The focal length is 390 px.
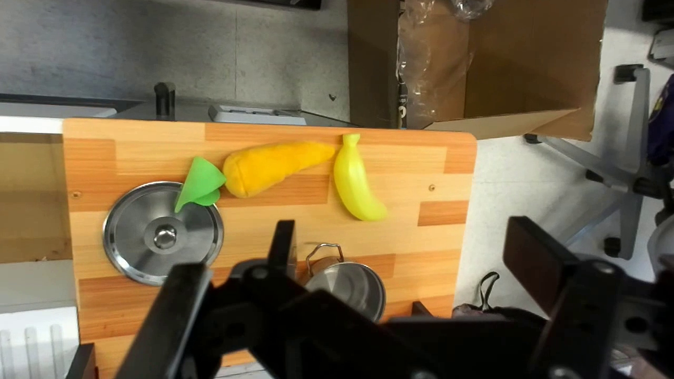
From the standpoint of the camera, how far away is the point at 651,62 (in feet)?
3.98

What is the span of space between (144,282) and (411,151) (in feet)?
0.90

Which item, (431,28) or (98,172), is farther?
(431,28)

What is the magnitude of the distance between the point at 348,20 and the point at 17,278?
2.670ft

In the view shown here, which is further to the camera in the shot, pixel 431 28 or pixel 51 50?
pixel 431 28

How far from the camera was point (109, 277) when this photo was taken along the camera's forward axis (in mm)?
330

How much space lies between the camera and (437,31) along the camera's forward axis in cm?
91.9

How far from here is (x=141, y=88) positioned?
829 millimetres

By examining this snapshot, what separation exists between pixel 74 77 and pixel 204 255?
0.67 m

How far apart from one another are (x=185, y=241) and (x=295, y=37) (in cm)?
69.3

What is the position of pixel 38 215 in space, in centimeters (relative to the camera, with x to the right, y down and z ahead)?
(-29.3, 2.4, 37.9)

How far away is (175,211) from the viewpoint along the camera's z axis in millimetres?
319

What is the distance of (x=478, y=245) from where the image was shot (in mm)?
1205

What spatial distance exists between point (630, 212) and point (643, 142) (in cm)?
22.8

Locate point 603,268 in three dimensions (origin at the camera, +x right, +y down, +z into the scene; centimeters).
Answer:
(8.0, 2.4, 11.6)

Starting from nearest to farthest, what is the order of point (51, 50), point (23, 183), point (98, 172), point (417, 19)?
point (98, 172), point (23, 183), point (51, 50), point (417, 19)

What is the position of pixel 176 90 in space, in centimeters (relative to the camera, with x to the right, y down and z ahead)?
(-35.4, -22.0, 85.1)

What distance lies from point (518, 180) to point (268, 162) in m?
1.06

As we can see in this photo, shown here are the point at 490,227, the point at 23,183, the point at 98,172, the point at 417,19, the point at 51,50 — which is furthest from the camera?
the point at 490,227

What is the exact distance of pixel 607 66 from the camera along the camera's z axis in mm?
1178

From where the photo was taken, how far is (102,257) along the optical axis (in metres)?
0.33

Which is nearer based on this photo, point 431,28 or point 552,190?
point 431,28

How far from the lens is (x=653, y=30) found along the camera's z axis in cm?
119.5
